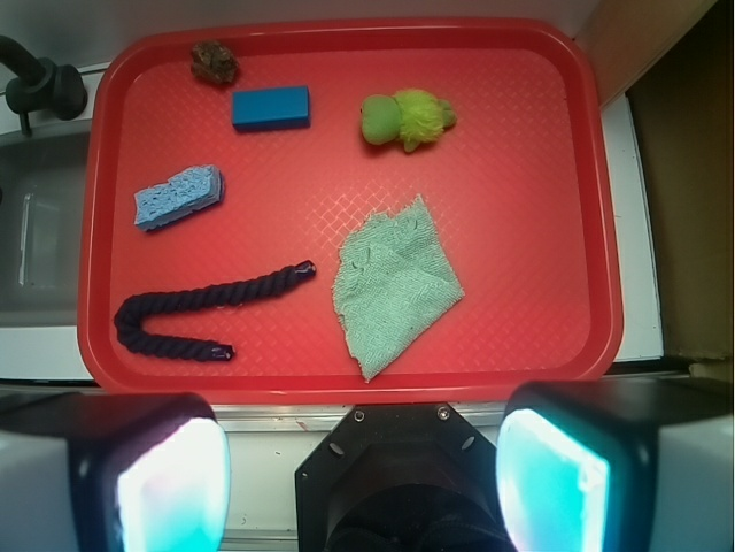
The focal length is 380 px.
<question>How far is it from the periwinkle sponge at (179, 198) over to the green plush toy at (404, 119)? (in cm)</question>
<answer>Roughly 17.8 cm.</answer>
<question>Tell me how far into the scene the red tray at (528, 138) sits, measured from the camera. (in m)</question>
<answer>The camera is 0.297 m from the red tray at (528, 138).</answer>
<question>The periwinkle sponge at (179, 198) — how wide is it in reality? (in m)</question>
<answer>I'd say 0.030 m.</answer>
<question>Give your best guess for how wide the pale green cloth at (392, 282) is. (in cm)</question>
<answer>It measures about 9.3 cm.</answer>
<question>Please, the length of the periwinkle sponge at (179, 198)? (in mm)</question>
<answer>About 74 mm, I think.</answer>
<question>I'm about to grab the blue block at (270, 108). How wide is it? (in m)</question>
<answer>Around 0.031 m, I'd say.</answer>
